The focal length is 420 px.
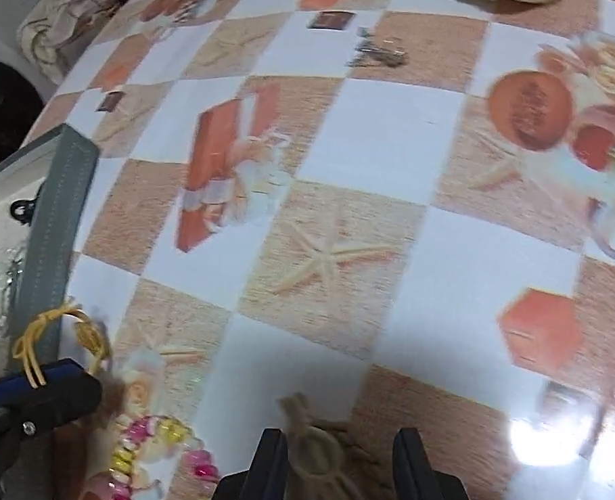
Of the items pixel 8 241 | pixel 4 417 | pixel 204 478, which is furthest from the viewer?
pixel 8 241

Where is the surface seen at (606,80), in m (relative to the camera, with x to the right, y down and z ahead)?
(0.144, -0.095, 0.158)

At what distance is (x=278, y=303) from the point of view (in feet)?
0.556

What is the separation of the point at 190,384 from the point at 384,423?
8.6 cm

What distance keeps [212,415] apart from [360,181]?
4.62 inches

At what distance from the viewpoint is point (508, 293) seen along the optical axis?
0.452ft

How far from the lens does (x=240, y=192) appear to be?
0.201 metres

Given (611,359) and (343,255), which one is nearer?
(611,359)

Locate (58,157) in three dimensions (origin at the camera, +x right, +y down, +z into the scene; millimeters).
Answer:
(-159, -67, 231)

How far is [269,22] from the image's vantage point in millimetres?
259

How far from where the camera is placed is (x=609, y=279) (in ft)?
0.411

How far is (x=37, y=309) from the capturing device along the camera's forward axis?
0.203 metres

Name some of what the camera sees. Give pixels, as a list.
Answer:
- woven straw-coloured bracelet (329,485)

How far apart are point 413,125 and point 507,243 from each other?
70 mm

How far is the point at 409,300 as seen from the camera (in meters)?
0.150

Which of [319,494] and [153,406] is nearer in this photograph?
[319,494]

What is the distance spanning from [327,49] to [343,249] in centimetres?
13.1

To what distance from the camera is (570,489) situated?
102mm
